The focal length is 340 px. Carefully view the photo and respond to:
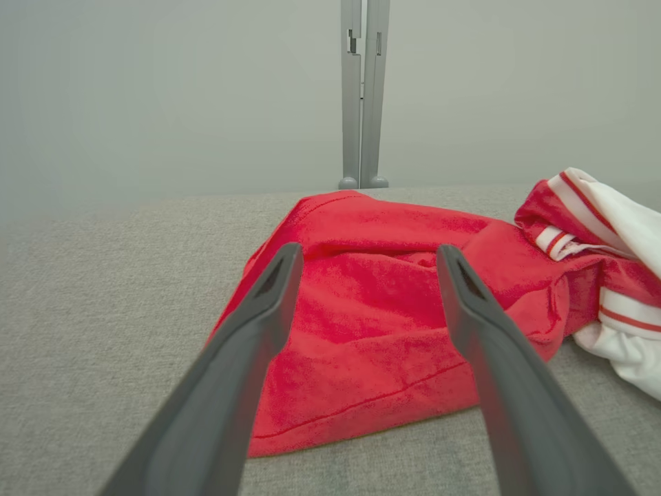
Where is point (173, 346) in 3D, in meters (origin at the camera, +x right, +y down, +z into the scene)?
(-0.092, 0.058, 0.209)

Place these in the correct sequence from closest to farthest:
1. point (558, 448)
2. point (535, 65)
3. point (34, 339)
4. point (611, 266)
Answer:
1. point (558, 448)
2. point (611, 266)
3. point (34, 339)
4. point (535, 65)

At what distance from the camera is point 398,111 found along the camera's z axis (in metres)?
0.617

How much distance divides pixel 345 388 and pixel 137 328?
0.141m

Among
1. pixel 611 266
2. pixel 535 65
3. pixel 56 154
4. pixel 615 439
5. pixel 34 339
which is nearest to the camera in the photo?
pixel 615 439

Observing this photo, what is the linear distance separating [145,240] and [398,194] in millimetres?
249

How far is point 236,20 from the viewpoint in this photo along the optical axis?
52.4 centimetres

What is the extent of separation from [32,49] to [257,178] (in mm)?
398

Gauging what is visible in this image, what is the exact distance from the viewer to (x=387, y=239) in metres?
0.245

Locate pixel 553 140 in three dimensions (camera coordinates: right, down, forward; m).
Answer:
(0.468, -0.226, 0.659)

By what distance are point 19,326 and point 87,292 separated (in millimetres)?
42

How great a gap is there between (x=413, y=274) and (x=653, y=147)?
85.5cm

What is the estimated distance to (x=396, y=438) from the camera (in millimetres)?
160

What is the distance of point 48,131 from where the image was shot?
612 mm

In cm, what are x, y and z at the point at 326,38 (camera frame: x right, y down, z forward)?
(-0.7, -34.4, 54.3)

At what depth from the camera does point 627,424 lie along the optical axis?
0.157 meters

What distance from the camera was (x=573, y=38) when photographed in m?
0.546

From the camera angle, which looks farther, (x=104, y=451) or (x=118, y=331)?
(x=118, y=331)

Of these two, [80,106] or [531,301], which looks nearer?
[531,301]

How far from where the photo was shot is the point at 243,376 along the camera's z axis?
0.068 metres

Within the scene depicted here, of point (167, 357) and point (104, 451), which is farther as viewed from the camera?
point (167, 357)

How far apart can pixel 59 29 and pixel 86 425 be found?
2.037 ft

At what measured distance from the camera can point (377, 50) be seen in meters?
0.556
